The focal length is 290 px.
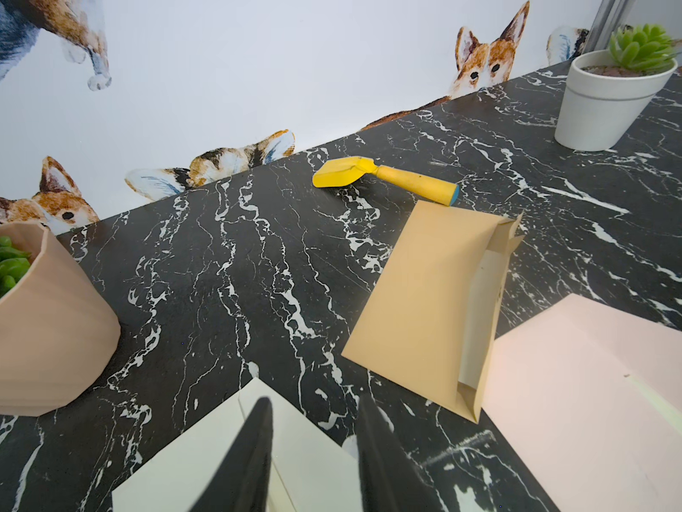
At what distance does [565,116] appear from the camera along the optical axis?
0.396 m

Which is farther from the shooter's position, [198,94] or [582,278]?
[198,94]

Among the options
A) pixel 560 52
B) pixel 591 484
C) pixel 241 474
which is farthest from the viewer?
pixel 560 52

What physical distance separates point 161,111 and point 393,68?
38.9cm

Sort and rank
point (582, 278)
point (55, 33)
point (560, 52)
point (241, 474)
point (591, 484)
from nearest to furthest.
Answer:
point (241, 474) < point (591, 484) < point (582, 278) < point (55, 33) < point (560, 52)

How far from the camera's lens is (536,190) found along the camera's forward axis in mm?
364

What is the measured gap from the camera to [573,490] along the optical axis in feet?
0.622

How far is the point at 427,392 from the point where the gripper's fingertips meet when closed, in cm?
16.1

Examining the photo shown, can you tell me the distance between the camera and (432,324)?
0.265 metres

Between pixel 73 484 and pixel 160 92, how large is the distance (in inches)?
17.02

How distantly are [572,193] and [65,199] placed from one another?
70.8cm

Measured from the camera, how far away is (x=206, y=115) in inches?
16.96

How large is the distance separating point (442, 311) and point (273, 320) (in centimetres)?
16.1

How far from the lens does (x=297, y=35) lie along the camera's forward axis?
1.377 feet

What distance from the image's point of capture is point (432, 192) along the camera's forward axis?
0.357 m

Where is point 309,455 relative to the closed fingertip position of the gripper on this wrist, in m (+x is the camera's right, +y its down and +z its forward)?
(-0.016, 0.087, 0.113)

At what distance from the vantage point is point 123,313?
309 millimetres

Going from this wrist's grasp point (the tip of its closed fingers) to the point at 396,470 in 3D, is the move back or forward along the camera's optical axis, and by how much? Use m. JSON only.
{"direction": "back", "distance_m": 0.029}

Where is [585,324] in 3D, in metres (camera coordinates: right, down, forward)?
(0.197, 0.052, 0.253)

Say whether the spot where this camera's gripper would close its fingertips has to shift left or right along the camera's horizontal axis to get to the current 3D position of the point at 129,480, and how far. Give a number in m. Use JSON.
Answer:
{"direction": "left", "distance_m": 0.150}

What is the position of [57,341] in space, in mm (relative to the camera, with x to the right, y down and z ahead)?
(-229, 65, 212)

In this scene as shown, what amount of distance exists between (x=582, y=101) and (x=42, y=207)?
77.0 cm

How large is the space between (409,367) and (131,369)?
10.30 inches

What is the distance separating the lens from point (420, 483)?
0.212 feet

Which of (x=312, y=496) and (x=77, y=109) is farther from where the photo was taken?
(x=77, y=109)

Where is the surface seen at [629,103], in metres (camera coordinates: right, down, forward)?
(0.322, -0.160, 0.348)

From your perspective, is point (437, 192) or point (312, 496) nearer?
point (312, 496)
